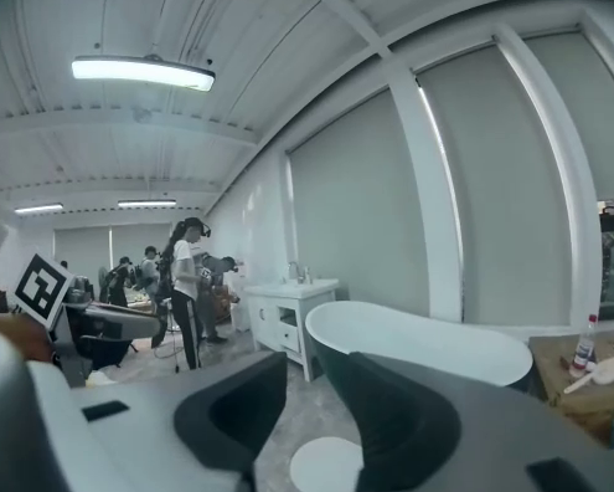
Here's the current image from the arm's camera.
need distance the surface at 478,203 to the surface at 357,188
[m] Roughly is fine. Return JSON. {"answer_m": 1.02}
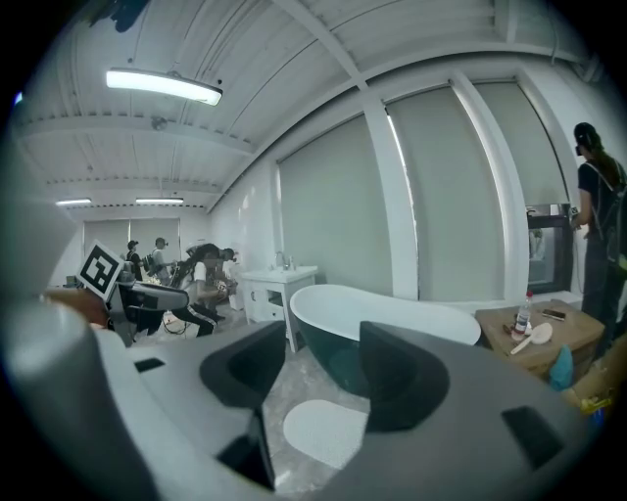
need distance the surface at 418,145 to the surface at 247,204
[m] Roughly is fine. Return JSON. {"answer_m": 2.80}
